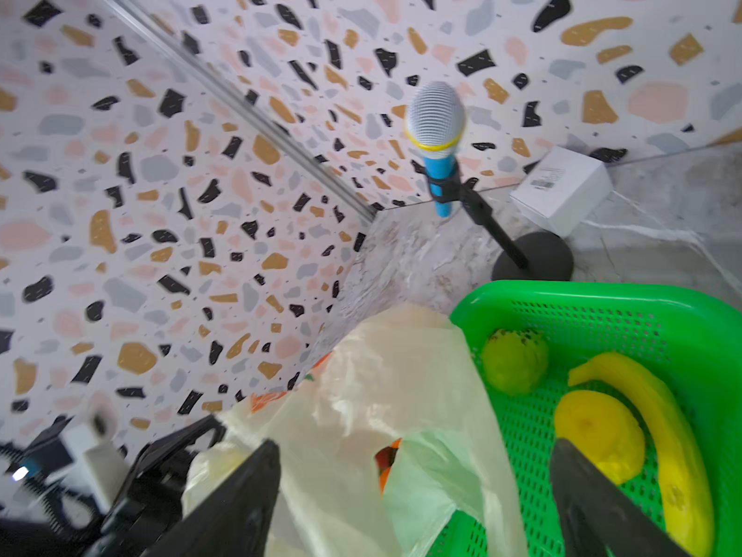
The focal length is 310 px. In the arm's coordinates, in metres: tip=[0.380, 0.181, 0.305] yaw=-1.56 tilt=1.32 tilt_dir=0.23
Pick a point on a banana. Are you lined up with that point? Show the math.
Banana: at (662, 426)
Going straight down, the gripper lands at: (641, 543)
Offset right in the image ≈ 0.053 m
Offset up in the image ≈ 0.062 m
Image right, in the arm's axes = (cos(yaw), sin(yaw)) = (cos(-1.56), sin(-1.56)) = (0.011, -1.000)
Image up, in the arm's axes = (-sin(yaw), cos(yaw)) = (1.000, 0.011)
Move = offset right * image right + offset up * image up = 0.053 * (0.011, -1.000) + 0.062 * (1.000, 0.011) = (0.063, -0.052) m
New position = tip + move = (0.380, 0.181) + (0.063, -0.052) = (0.443, 0.129) m
Distance to move = sqrt(0.063^2 + (-0.052)^2) = 0.082 m
Lined up (within 0.02 m)? 0.082 >= 0.02, so no
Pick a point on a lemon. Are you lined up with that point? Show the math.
Lemon: at (597, 432)
Going straight down, the gripper lands at: (641, 543)
Offset right in the image ≈ 0.010 m (as if seen from straight overhead; perspective puts the point's pixel left of the landing spot)
Offset up in the image ≈ 0.061 m
Image right, in the arm's axes = (cos(yaw), sin(yaw)) = (cos(-1.56), sin(-1.56)) = (0.011, -1.000)
Image up, in the arm's axes = (-sin(yaw), cos(yaw)) = (1.000, 0.011)
Move = offset right * image right + offset up * image up = 0.010 * (0.011, -1.000) + 0.061 * (1.000, 0.011) = (0.061, -0.009) m
New position = tip + move = (0.380, 0.181) + (0.061, -0.009) = (0.441, 0.172) m
Distance to move = sqrt(0.061^2 + (-0.009)^2) = 0.062 m
Lined up (within 0.02 m)? 0.062 >= 0.02, so no
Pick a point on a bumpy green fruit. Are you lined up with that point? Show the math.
Bumpy green fruit: at (515, 361)
Going straight down, the gripper lands at: (641, 543)
Offset right in the image ≈ -0.041 m
Offset up in the image ≈ 0.137 m
Image right, in the arm's axes = (cos(yaw), sin(yaw)) = (cos(-1.56), sin(-1.56)) = (0.011, -1.000)
Image up, in the arm's axes = (-sin(yaw), cos(yaw)) = (1.000, 0.011)
Move = offset right * image right + offset up * image up = -0.041 * (0.011, -1.000) + 0.137 * (1.000, 0.011) = (0.137, 0.043) m
New position = tip + move = (0.380, 0.181) + (0.137, 0.043) = (0.517, 0.224) m
Distance to move = sqrt(0.137^2 + 0.043^2) = 0.144 m
Lined up (within 0.02 m)? 0.144 >= 0.02, so no
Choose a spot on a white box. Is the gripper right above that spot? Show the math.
White box: at (561, 188)
Going straight down, the gripper lands at: (641, 543)
Offset right in the image ≈ 0.074 m (as if seen from straight overhead; perspective puts the point's pixel left of the landing spot)
Offset up in the image ≈ 0.335 m
Image right, in the arm's axes = (cos(yaw), sin(yaw)) = (cos(-1.56), sin(-1.56)) = (0.011, -1.000)
Image up, in the arm's axes = (-sin(yaw), cos(yaw)) = (1.000, 0.011)
Move = offset right * image right + offset up * image up = 0.074 * (0.011, -1.000) + 0.335 * (1.000, 0.011) = (0.336, -0.070) m
New position = tip + move = (0.380, 0.181) + (0.336, -0.070) = (0.716, 0.111) m
Distance to move = sqrt(0.336^2 + (-0.070)^2) = 0.343 m
Lined up (within 0.02 m)? 0.343 >= 0.02, so no
